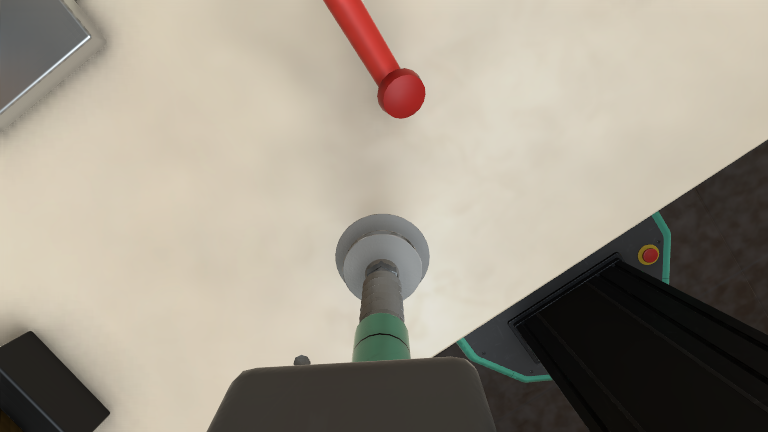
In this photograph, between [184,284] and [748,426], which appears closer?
[184,284]

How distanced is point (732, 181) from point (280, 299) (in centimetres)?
135.6

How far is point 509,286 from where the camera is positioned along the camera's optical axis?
270mm

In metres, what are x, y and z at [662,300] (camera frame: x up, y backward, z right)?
(-0.150, -0.705, 0.494)

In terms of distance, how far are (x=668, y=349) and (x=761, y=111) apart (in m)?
0.50

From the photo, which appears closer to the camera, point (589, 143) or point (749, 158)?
point (589, 143)

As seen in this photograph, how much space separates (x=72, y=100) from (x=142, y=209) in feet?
0.25

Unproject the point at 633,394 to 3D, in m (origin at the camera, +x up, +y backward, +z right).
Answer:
(-0.264, -0.588, 0.369)

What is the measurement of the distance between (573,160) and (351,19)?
166 millimetres

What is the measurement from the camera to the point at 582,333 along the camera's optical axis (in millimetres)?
757

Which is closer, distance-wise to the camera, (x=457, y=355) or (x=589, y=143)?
(x=589, y=143)

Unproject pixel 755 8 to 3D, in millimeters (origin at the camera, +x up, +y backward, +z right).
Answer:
(124, -238, 222)

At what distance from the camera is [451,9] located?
23.6 cm

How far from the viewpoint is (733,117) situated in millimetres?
250

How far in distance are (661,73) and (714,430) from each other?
1.581 ft

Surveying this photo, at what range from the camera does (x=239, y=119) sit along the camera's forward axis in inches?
9.74

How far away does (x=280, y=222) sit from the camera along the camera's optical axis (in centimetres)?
26.0

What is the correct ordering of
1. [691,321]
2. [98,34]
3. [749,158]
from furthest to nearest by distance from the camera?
[749,158], [691,321], [98,34]

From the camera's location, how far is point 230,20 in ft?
0.78

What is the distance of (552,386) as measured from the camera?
123.3 cm

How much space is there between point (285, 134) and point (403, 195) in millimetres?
84

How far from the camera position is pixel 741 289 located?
3.862 feet

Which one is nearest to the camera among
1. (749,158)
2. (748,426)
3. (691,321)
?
(748,426)
